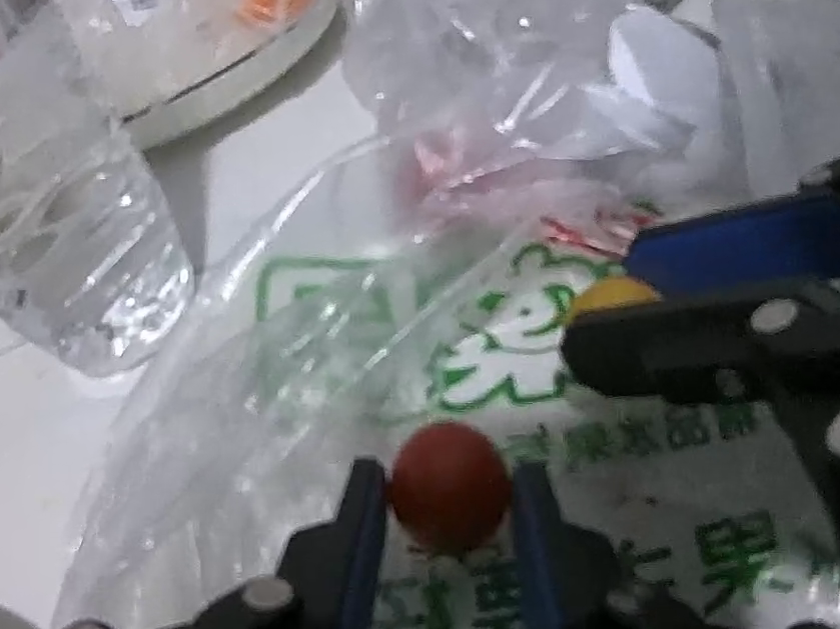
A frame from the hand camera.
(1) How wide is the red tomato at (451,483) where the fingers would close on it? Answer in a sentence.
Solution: The red tomato at (451,483) is roughly 2.5 cm across.
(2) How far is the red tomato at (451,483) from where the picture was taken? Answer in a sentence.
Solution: The camera sees the red tomato at (451,483) at a depth of 11.4 cm.
